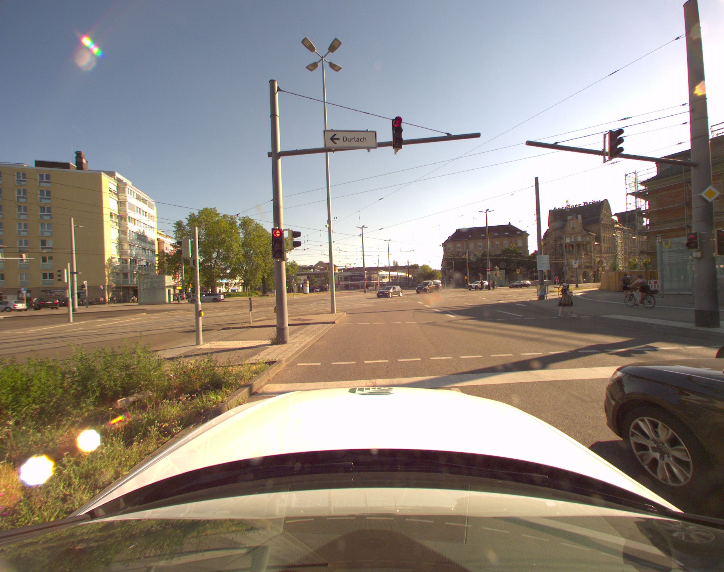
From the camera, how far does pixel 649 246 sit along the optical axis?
28390 millimetres

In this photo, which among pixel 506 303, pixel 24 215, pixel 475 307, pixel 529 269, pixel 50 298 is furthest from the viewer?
pixel 529 269

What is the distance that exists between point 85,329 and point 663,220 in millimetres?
45525

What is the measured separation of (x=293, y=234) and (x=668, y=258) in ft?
91.7

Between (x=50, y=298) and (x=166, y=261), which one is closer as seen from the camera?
(x=50, y=298)

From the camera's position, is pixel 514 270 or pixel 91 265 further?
pixel 514 270

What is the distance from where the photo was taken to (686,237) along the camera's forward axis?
9.18 meters

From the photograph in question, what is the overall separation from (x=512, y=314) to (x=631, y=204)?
1021 inches

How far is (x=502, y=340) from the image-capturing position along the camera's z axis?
7.50m

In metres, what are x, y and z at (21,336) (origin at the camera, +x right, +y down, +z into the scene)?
(-14.69, 2.16, 11.51)

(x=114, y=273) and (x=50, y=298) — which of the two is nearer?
(x=50, y=298)

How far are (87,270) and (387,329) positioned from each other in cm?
6082

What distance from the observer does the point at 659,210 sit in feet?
88.4

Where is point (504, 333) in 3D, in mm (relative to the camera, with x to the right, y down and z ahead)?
(4339, 1538, 8532)

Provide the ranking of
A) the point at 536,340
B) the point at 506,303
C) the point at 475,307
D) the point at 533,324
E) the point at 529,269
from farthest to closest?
the point at 529,269, the point at 506,303, the point at 475,307, the point at 533,324, the point at 536,340

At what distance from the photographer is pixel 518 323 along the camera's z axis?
35.4 ft

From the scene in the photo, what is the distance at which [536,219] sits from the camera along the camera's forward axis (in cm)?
2346

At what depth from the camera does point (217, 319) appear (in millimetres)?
14940

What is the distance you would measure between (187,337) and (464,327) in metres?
10.0

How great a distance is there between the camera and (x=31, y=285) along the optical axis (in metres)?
44.2

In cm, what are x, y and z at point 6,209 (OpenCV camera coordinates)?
(-5779, -1187, 4339)

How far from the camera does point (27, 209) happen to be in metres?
44.0

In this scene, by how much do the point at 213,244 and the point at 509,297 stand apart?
54146 mm
